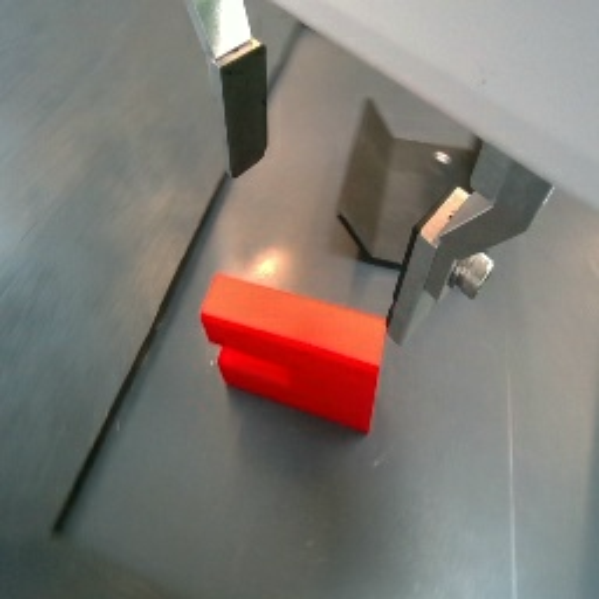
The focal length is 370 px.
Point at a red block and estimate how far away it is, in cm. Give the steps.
Location: (307, 354)
Edges: (207, 330), (377, 375)
Size in the image = sqrt((377 - 207)^2 + (375 - 330)^2) = 176 px
True size: about 9.7 cm
Distance from the camera = focal length * true size / size in the image = 370 * 9.7 / 176 = 20.4 cm
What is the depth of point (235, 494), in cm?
22.0
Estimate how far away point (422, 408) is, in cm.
23.5
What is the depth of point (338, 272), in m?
0.291
